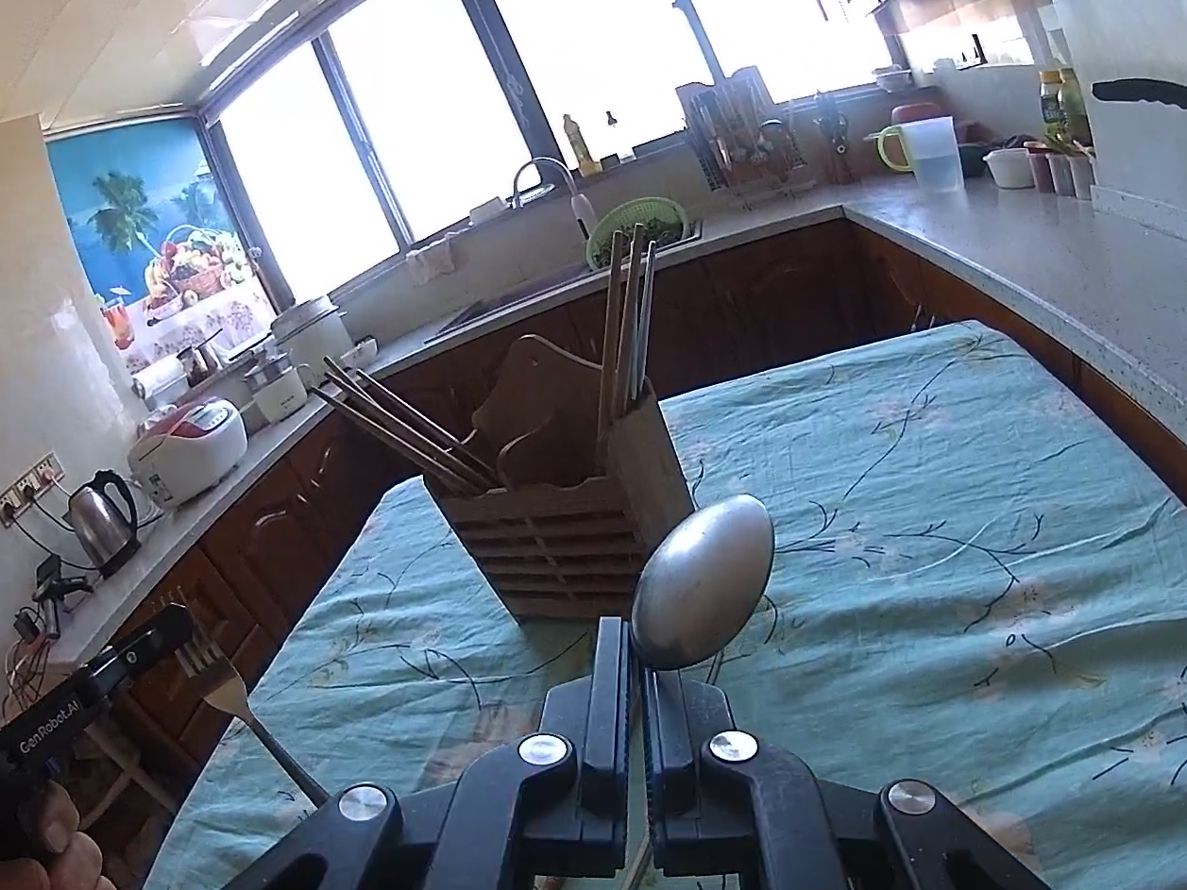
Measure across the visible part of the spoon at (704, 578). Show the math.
Actual size: about 3.9 cm
Endpoints: (648, 665), (756, 499)
Size in pixels = sqrt((756 - 648)^2 + (665 - 499)^2) = 198 px
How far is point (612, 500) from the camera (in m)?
0.31
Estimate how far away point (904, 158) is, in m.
0.99
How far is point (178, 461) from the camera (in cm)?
107.6
